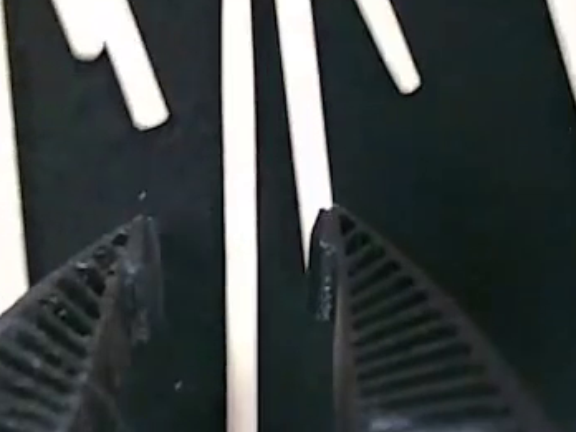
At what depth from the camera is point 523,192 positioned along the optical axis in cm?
15.3

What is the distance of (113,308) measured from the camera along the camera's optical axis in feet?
0.350

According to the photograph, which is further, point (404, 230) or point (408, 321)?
point (404, 230)

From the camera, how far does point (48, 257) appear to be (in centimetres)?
12.7

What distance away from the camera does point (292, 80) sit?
0.433 feet

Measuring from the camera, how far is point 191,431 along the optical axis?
0.467 ft

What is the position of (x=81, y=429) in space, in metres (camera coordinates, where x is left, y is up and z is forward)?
(0.025, -0.026, 0.093)

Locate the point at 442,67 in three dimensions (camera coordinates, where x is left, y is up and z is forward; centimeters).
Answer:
(-2.9, 2.8, 14.1)

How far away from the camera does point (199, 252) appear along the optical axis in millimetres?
135

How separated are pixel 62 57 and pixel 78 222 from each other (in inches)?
1.12

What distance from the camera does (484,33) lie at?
14.2cm

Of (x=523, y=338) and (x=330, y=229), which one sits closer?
(x=330, y=229)

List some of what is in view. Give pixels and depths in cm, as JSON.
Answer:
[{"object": "single chopstick", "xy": [237, 86], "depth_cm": 12.9}]

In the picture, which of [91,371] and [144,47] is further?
[144,47]

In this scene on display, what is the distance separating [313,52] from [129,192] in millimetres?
41

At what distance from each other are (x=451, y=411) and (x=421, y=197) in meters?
0.061

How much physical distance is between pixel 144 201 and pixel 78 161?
0.013 m

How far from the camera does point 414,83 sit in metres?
0.139
